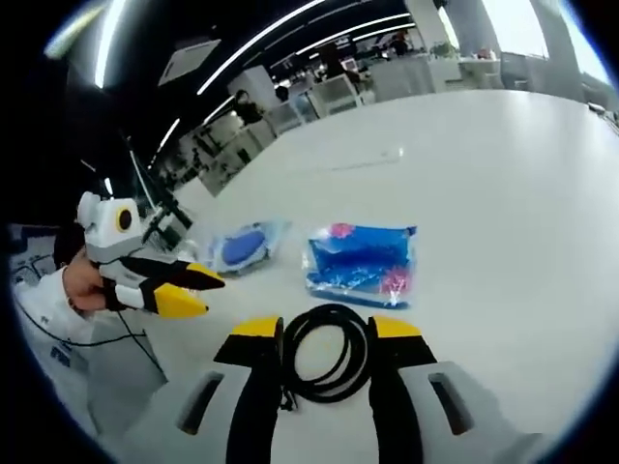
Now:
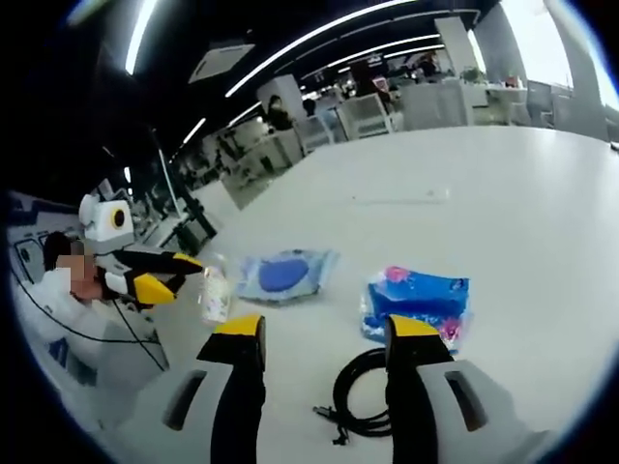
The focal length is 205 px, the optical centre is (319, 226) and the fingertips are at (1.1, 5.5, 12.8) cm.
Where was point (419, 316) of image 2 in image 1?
[361, 269]
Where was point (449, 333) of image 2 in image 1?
[395, 285]
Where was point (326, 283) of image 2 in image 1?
[277, 248]
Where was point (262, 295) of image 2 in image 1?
[224, 268]
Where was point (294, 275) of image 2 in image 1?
[252, 245]
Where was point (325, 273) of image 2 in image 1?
[276, 238]
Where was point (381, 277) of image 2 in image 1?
[325, 234]
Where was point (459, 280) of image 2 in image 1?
[407, 230]
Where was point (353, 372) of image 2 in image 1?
[298, 331]
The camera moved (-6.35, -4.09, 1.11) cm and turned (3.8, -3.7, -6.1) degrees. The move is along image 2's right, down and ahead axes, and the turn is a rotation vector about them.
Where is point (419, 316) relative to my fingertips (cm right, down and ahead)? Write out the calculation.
In image 1: (361, 269)
Lens distortion: too large to triangulate
Depth ≈ 20.9 cm
Right of the camera ≈ 12.0 cm
Down from the camera ≈ 10.9 cm
Offset = (right, down, depth) - fingertips = (12.0, 10.9, 20.9) - (1.1, 5.5, 12.8) = (10.9, 5.4, 8.1) cm
Between the fingers? no
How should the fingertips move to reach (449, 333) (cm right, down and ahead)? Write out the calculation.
In image 1: (395, 285)
Lens distortion: too large to triangulate
Depth ≈ 17.5 cm
Right of the camera ≈ 14.8 cm
Down from the camera ≈ 12.3 cm
Offset = (right, down, depth) - fingertips = (14.8, 12.3, 17.5) - (1.1, 5.5, 12.8) = (13.7, 6.8, 4.7) cm
Between the fingers? no
